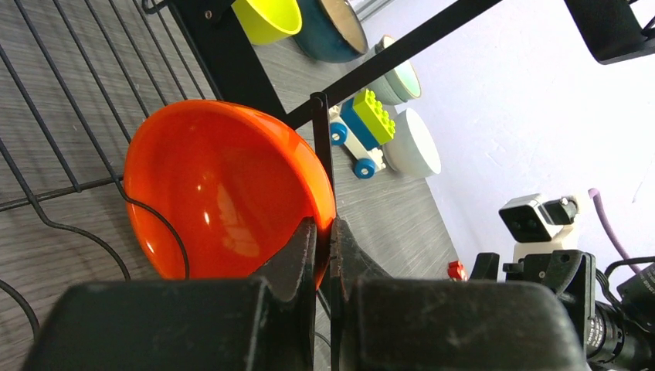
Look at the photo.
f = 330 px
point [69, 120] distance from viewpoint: 18.2 cm
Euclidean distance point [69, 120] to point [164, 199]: 7.1 cm
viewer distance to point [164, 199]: 17.5 cm
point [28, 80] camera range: 17.3 cm
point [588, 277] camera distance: 25.2 cm
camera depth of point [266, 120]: 13.2 cm
